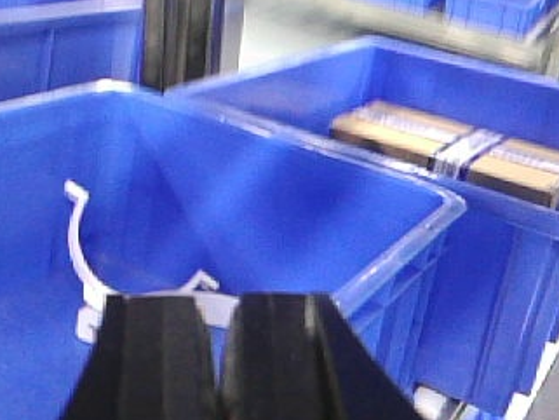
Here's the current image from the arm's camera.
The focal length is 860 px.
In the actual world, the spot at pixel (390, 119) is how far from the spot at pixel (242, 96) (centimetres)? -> 27.4 centimetres
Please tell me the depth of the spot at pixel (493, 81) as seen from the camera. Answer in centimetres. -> 103.4 centimetres
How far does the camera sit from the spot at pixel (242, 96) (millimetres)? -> 836 millimetres
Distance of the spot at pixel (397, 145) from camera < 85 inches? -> yes
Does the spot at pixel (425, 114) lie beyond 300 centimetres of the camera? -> no
